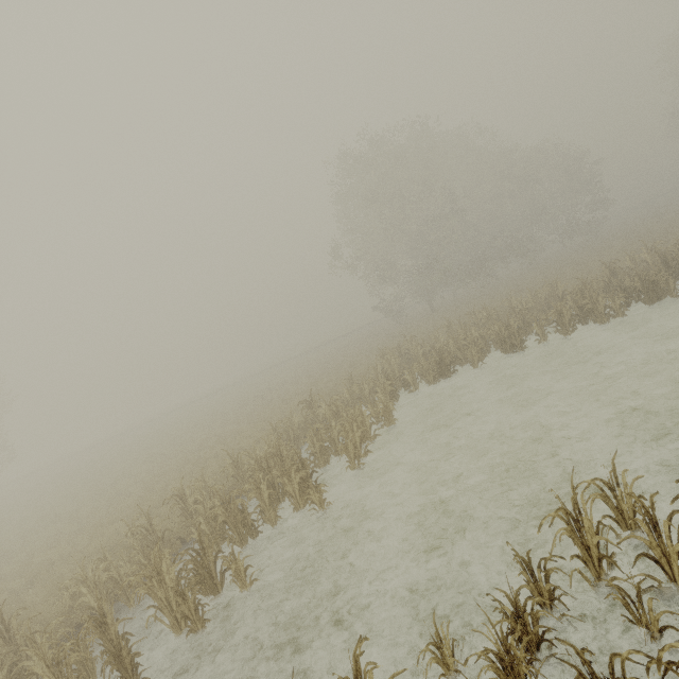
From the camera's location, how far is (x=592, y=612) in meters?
4.86

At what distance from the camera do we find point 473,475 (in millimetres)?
8891

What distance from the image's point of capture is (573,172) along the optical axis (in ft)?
110

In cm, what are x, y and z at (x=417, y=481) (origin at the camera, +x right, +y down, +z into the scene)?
(223, 404, 970)

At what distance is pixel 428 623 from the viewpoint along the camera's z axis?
569 cm

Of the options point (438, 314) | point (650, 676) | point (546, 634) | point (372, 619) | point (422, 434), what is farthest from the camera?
point (438, 314)

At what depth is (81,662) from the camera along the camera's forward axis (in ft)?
21.8

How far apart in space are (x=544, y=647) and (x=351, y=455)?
6.46 meters

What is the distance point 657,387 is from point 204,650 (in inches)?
494

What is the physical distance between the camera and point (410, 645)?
5.47 meters

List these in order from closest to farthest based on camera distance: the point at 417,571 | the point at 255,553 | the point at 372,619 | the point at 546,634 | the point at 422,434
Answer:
the point at 546,634 < the point at 372,619 < the point at 417,571 < the point at 255,553 < the point at 422,434

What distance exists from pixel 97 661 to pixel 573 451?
11.8 m

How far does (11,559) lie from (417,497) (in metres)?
18.4

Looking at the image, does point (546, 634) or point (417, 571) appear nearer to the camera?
point (546, 634)

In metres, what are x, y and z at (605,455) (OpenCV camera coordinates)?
(5.99, 2.62, 7.65)

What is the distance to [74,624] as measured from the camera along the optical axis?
8672mm

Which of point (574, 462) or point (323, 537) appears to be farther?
point (323, 537)

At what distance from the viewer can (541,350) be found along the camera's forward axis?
14.8m

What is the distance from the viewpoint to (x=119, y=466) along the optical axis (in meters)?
24.2

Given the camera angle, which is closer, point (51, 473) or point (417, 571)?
point (417, 571)

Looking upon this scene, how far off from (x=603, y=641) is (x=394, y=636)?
301 centimetres
